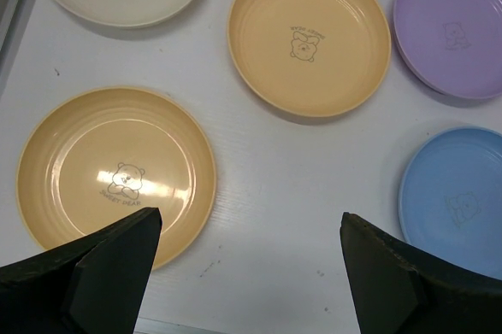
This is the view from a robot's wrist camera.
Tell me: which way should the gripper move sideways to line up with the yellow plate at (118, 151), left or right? left
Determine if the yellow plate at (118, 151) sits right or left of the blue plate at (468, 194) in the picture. left
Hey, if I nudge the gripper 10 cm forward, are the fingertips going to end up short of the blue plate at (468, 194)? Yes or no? yes
